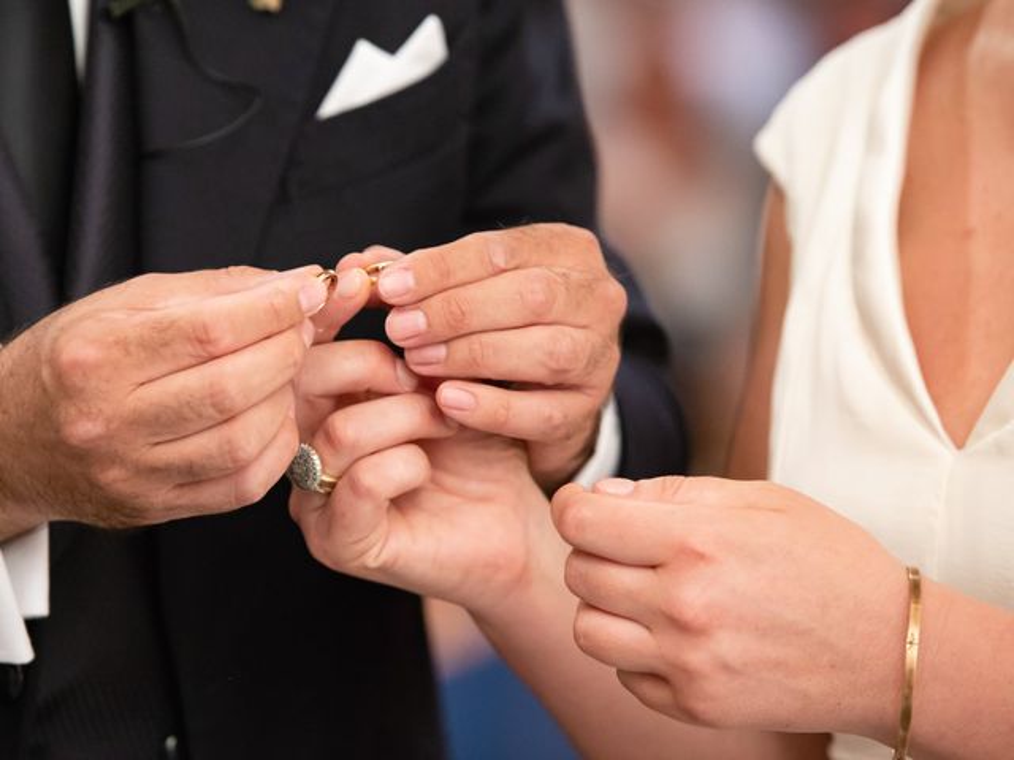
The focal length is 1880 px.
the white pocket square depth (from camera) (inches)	42.5
